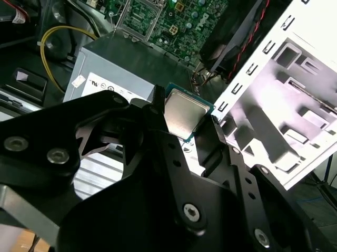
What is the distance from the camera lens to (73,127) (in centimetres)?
7.9

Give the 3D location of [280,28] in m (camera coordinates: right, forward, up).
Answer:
(0.093, 0.170, 0.080)

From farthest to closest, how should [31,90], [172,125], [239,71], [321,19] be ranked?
[321,19] > [31,90] > [239,71] > [172,125]

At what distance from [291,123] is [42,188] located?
44.6 cm

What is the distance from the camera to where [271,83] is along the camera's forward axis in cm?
36.6

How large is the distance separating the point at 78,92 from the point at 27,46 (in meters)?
0.198

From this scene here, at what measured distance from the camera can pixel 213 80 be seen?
0.279m

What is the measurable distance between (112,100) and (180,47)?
0.255 meters

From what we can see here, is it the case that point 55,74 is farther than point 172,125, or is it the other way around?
point 55,74

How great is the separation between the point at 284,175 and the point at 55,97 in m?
0.499

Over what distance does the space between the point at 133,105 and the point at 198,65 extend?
221mm

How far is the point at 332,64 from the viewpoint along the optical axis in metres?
0.348

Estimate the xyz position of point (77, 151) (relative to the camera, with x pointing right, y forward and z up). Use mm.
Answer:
(-31, 70, -9)

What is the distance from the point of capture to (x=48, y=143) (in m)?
0.068

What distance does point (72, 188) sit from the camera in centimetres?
6.7

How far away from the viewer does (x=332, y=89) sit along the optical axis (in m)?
0.368

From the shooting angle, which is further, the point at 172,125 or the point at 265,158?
the point at 265,158

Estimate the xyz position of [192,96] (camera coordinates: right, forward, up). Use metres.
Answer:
(0.016, 0.144, 0.020)

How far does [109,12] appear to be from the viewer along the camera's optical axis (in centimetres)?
30.5

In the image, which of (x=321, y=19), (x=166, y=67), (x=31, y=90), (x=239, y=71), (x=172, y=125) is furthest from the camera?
(x=321, y=19)

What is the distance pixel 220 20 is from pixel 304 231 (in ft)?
0.807

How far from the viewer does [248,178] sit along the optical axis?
0.310 ft

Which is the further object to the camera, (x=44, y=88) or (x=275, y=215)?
(x=44, y=88)
